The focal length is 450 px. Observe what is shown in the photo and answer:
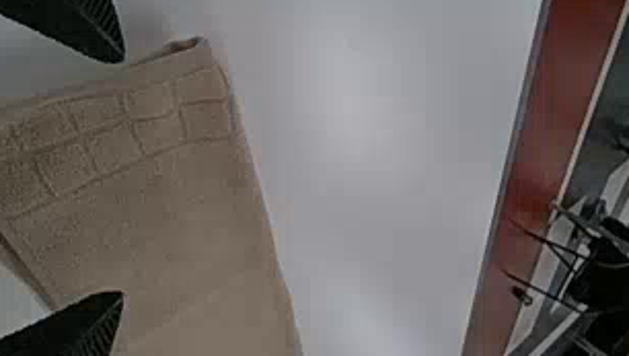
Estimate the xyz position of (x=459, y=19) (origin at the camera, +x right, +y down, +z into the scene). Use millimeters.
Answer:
(135, -148, 419)

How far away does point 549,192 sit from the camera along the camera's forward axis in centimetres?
317.0

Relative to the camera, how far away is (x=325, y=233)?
1.479 ft

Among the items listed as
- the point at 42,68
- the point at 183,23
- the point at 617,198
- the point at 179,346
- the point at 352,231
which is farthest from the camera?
the point at 617,198

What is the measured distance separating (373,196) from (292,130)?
14.9 centimetres

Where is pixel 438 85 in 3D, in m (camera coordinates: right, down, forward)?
(0.124, -0.093, 0.449)

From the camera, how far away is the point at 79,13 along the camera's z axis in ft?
0.480

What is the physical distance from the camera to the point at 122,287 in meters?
0.327

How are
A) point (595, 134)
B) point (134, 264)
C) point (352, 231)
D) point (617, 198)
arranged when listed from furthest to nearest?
1. point (617, 198)
2. point (595, 134)
3. point (352, 231)
4. point (134, 264)

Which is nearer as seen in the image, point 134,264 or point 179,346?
point 134,264

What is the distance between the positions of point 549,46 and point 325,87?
2261 mm

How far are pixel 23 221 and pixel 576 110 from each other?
10.250ft

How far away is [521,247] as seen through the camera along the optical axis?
3395mm

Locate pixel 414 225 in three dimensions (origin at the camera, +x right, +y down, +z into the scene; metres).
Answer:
(0.123, 0.059, 0.556)

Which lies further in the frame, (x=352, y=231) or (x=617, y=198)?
(x=617, y=198)

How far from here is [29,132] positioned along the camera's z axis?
239 millimetres

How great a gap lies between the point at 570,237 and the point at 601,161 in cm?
75.4

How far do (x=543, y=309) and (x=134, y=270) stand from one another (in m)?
5.324

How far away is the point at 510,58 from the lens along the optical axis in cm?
50.9

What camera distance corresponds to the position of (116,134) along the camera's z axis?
0.879ft

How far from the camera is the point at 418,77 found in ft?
1.383

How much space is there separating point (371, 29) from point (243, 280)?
244mm

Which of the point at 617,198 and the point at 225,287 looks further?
the point at 617,198
